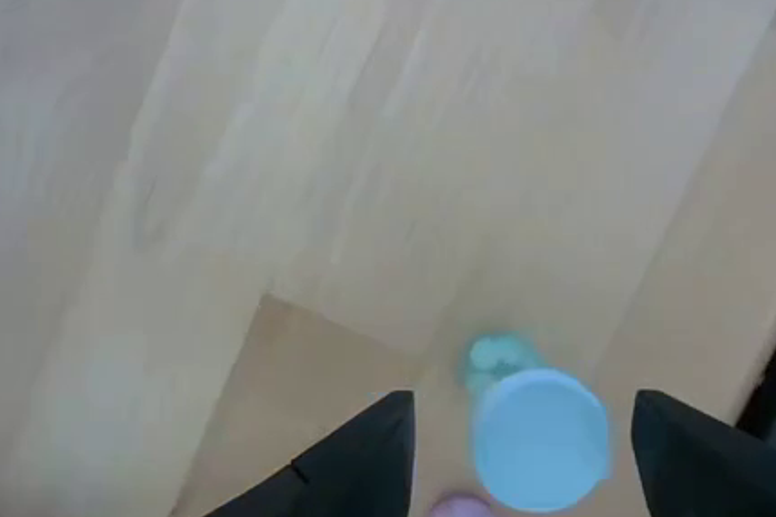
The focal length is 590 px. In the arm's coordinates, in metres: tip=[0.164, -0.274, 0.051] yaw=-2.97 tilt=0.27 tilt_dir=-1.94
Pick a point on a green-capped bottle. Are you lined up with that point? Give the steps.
Green-capped bottle: at (496, 357)
Where the gripper would land: (519, 417)
Gap right in the image: about 0.006 m (measured parallel to the ground, though from here the point appears left of the landing spot)
Gap up in the image: about 0.002 m
Image right, in the arm's axes = (cos(yaw), sin(yaw)) = (cos(-2.97), sin(-2.97)) = (-0.985, -0.171)
Image up, in the arm's axes = (-sin(yaw), cos(yaw)) = (0.171, -0.985)
Move = gap right * image right + gap up * image up = 0.006 * (-0.985, -0.171) + 0.002 * (0.171, -0.985) = (-0.006, -0.003) m
Goal = tip + move = (0.164, -0.274) + (-0.006, -0.003) = (0.158, -0.277) m
Distance to move = sqrt((-0.006)^2 + (-0.003)^2) = 0.007 m
Lined up (within 0.02 m)? 0.007 < 0.02, so yes
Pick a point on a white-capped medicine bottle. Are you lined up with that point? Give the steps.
White-capped medicine bottle: at (538, 441)
Where the gripper would land: (519, 417)
Gap right in the image: about 0.004 m
Gap up in the image: about -0.005 m
Image right, in the arm's axes = (cos(yaw), sin(yaw)) = (cos(-2.97), sin(-2.97)) = (-0.985, -0.171)
Image up, in the arm's axes = (-sin(yaw), cos(yaw)) = (0.171, -0.985)
Move = gap right * image right + gap up * image up = 0.004 * (-0.985, -0.171) + (-0.005) * (0.171, -0.985) = (-0.005, 0.004) m
Goal = tip + move = (0.164, -0.274) + (-0.005, 0.004) = (0.159, -0.270) m
Distance to move = sqrt((-0.005)^2 + 0.004^2) = 0.006 m
Lined up (within 0.02 m)? 0.006 < 0.02, so yes
